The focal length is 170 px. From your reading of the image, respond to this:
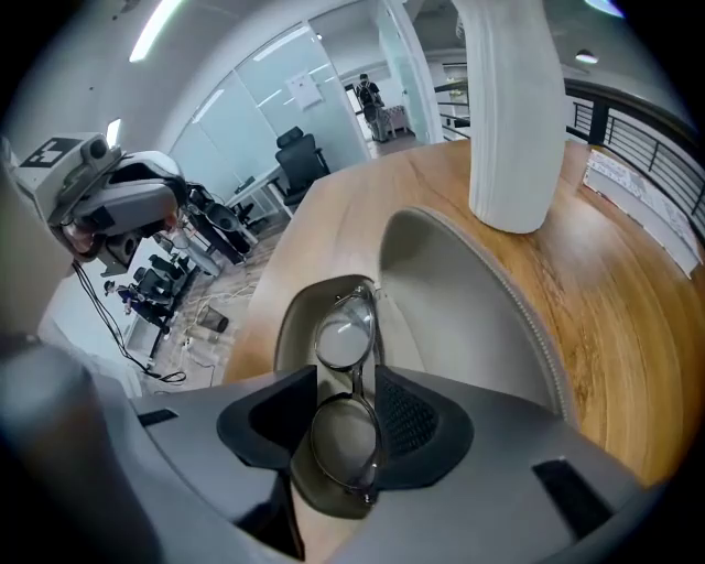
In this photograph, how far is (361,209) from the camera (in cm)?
25.3

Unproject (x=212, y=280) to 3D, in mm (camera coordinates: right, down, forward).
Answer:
(-2429, -59, 2450)

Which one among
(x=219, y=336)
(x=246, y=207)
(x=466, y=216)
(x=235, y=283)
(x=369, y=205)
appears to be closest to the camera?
(x=466, y=216)

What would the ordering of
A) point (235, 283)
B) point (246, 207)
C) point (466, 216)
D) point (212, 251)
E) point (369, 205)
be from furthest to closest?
point (212, 251), point (246, 207), point (235, 283), point (369, 205), point (466, 216)

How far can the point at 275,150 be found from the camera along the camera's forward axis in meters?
2.026

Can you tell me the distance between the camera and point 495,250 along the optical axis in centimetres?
12.9

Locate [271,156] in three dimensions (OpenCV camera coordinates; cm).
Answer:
(-123.8, -199.7, 211.5)

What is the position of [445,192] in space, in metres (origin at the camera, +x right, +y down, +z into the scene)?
(0.136, -0.131, 0.202)

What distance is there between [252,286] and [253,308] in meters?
1.833

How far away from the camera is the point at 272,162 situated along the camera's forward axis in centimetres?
219.0

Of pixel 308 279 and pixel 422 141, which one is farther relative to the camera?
pixel 422 141

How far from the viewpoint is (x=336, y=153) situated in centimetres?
206.4

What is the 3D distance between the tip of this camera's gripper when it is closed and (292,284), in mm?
138

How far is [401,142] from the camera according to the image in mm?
2876

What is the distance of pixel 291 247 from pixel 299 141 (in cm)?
212.4

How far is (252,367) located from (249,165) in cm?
333.5

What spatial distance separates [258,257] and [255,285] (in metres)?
0.568

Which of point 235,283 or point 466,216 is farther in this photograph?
point 235,283

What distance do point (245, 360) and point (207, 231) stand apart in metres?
2.522

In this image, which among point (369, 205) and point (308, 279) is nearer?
point (308, 279)

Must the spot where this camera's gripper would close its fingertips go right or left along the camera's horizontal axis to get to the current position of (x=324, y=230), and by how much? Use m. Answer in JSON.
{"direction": "left", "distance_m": 0.034}

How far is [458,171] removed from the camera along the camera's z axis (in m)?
0.222

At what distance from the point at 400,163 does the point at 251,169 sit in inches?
123.89

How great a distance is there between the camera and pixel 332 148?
1.999 metres

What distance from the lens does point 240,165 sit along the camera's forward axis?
2209mm

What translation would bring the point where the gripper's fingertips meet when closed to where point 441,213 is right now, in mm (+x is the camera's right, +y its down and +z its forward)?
(120, -141, 77)

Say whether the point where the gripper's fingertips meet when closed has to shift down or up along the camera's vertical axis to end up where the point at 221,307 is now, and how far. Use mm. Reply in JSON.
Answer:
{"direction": "down", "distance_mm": 257}
